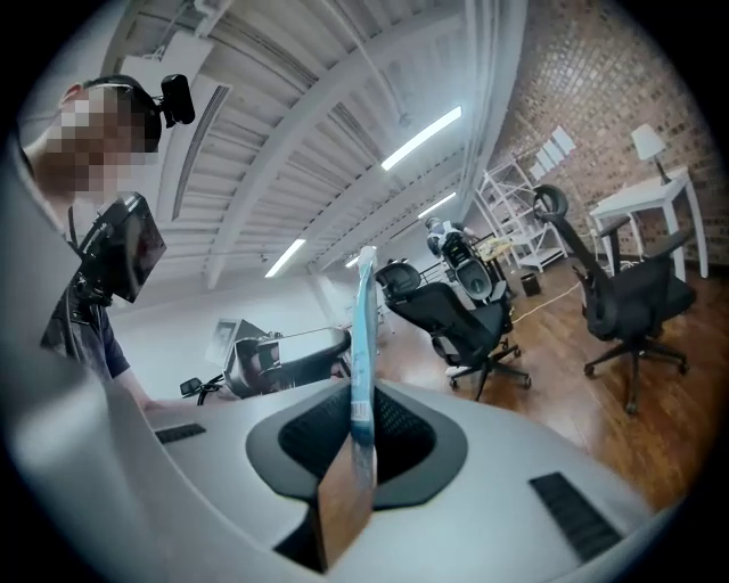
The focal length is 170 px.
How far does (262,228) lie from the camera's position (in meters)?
2.583

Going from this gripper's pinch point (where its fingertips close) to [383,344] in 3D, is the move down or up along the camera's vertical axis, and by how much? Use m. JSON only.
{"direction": "down", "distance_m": 1.096}

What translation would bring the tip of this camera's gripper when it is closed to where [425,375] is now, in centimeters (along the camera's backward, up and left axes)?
(-157.6, -85.2, -66.7)

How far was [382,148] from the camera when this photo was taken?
85.40 inches

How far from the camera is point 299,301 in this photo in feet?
14.360

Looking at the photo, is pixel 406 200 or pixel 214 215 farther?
pixel 406 200

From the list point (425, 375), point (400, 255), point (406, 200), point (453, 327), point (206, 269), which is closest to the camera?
point (453, 327)

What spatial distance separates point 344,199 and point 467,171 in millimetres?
3089

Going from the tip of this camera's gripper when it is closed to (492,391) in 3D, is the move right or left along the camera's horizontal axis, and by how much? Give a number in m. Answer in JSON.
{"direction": "right", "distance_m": 0.930}

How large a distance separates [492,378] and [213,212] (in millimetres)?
3448

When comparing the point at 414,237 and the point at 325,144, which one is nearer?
the point at 325,144

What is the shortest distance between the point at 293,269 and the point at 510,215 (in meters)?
5.238

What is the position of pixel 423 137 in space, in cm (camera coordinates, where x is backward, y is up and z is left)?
(-151.9, 177.0, -67.7)

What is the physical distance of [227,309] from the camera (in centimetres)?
278.1

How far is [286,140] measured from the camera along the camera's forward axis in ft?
3.847

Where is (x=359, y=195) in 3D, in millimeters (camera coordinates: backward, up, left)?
(-2740, 1663, 83)

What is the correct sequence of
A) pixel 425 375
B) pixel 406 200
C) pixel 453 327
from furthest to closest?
pixel 406 200, pixel 425 375, pixel 453 327

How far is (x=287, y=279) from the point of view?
171.58 inches

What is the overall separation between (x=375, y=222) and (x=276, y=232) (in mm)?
2479

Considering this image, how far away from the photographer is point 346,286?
5.107 metres

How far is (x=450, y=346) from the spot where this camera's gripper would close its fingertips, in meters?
1.050

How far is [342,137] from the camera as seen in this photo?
1.704m

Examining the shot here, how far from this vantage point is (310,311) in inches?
179.49

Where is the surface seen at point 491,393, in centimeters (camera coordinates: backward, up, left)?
(-94.8, -72.8, -90.5)

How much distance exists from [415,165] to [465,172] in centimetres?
143.4

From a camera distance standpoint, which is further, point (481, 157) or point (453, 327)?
point (481, 157)

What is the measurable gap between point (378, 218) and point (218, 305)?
411.4 cm
